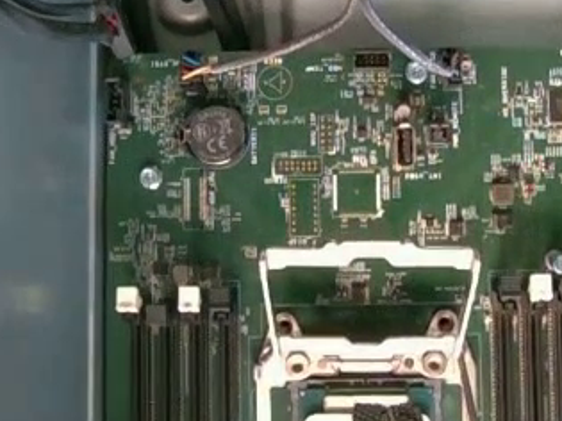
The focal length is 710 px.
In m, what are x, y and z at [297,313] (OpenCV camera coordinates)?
(0.006, 0.035, 0.252)

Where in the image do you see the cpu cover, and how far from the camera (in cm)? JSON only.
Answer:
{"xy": [370, 254], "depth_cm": 24.7}

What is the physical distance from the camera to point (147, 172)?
0.832 ft

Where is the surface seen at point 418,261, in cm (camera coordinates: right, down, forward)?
(4.8, 1.7, 24.6)

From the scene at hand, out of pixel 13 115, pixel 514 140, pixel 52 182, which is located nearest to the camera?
pixel 13 115

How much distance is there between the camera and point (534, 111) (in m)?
0.240

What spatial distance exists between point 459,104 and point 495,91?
1.3cm

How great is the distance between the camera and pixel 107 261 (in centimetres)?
25.9

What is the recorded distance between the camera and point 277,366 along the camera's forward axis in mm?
249

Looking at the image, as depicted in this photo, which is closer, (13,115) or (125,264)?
(13,115)

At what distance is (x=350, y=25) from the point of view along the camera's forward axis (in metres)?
0.259

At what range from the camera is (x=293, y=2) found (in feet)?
0.865

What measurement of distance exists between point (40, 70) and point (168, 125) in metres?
0.055

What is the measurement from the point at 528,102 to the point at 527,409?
0.346 ft

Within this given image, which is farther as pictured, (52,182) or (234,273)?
(234,273)

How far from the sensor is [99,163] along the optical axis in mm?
253

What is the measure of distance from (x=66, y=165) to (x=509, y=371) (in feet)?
0.530

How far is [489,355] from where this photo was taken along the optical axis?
24.4 cm
